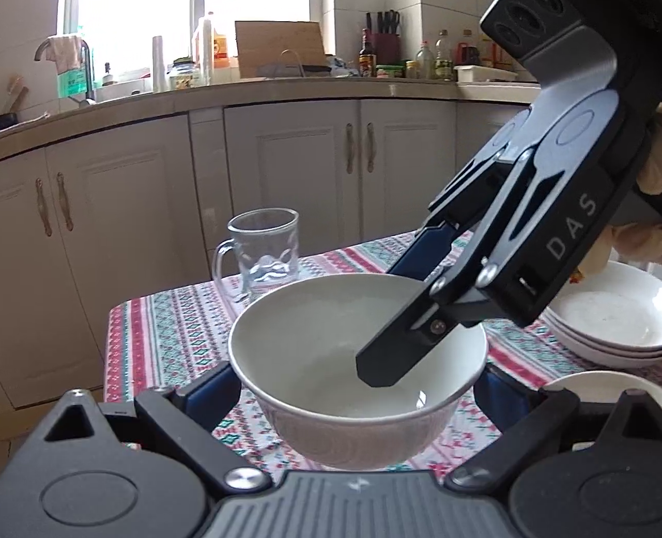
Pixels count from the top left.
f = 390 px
Depth order question: does the white bowl at pixel column 310, row 355 come after the table at pixel column 166, row 334 going away from the camera?
[A] No
[B] Yes
[A]
Any idea how far the table at pixel column 166, row 334 is from the white bowl at pixel column 310, row 355?
[A] 27.1 centimeters
[B] 41.0 centimeters
[A]
pixel column 279, row 60 further from lens than pixel column 391, row 136
[A] No
[B] Yes
[B]
Quick one: depth of pixel column 433, row 27?
[A] 235.4 centimeters
[B] 127.4 centimeters
[B]
What is the distance between the camera and pixel column 496, row 60?
[A] 135.2 centimeters
[B] 34.4 centimeters
[C] 68.2 centimeters
[A]
What depth does the camera see pixel column 472, row 200 at?
[A] 18.6 centimeters
[B] 11.8 centimeters
[A]
